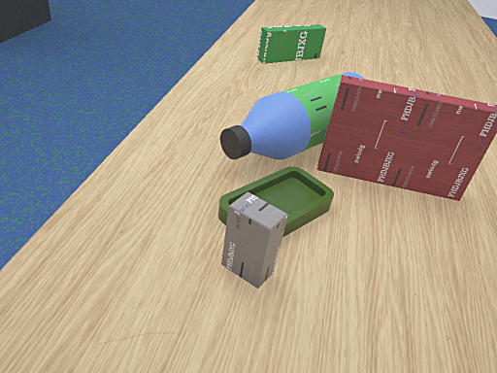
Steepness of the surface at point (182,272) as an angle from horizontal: 0°
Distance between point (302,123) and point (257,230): 0.163 metres
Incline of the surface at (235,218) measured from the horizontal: 90°
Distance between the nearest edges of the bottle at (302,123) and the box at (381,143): 0.004 metres
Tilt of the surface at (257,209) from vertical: 90°
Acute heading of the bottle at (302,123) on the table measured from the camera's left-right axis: 42°
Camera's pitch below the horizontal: 37°
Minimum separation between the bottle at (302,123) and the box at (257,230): 0.090 metres
